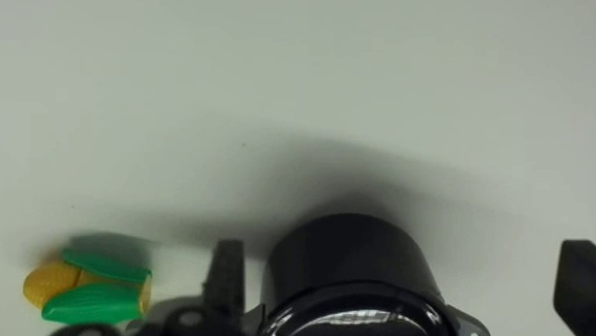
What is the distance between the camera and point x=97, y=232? 36.7 cm.
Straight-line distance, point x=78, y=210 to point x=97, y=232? 1.9 cm.
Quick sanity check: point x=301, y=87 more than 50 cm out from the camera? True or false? False.
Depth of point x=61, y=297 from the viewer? 33.9 cm.
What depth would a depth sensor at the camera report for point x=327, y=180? 36.1 cm.
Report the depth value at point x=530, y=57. 33.5 cm.
